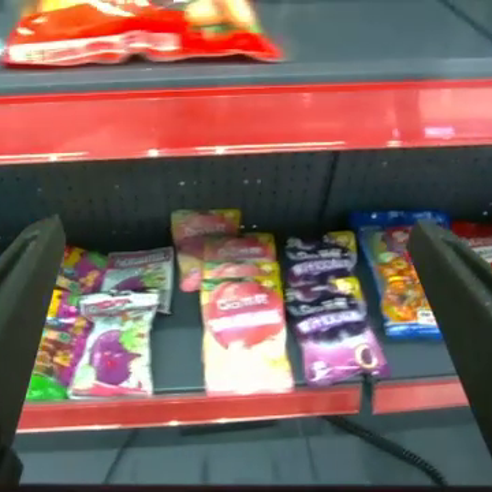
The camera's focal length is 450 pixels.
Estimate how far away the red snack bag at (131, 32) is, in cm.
28.7
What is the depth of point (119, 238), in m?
0.740
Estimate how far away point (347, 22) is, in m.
0.344
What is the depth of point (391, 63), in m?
0.289
